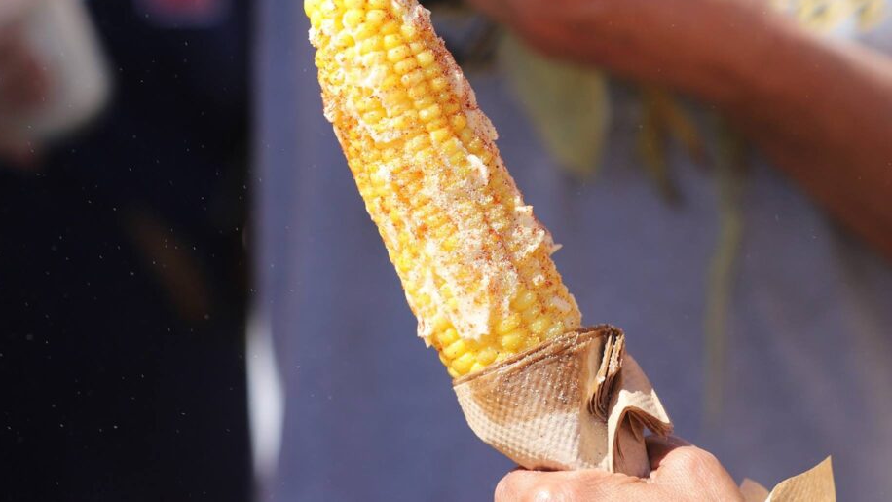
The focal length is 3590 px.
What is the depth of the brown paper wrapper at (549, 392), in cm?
120.3
